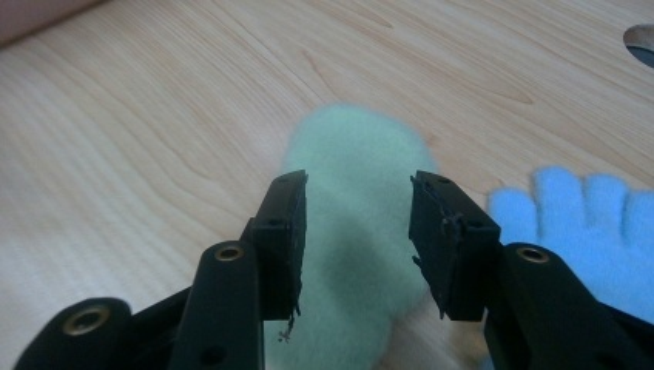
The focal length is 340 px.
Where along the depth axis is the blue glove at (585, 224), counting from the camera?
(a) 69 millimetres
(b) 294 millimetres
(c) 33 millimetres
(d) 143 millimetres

(d) 143 millimetres

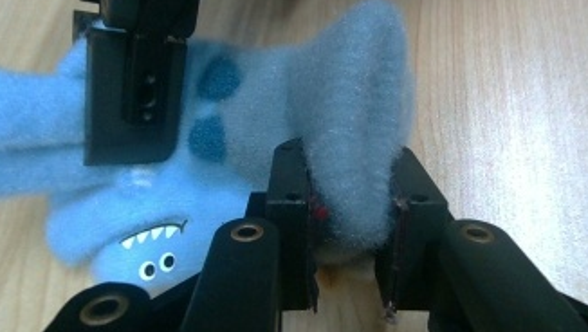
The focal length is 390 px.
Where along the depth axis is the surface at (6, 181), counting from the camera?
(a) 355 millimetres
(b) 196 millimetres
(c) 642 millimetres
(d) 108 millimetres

(d) 108 millimetres

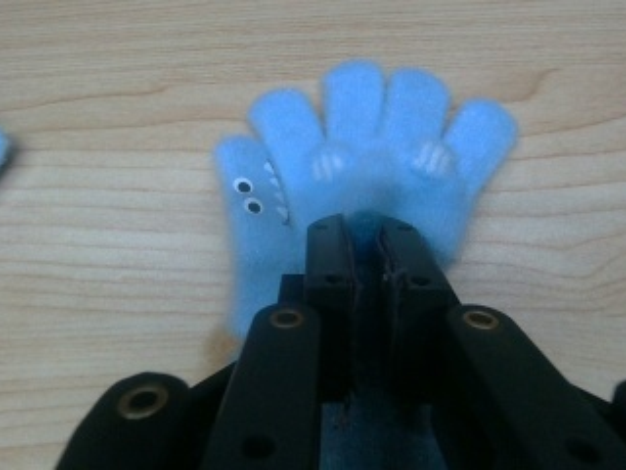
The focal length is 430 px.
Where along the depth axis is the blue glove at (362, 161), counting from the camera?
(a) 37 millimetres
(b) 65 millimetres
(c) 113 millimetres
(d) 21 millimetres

(c) 113 millimetres

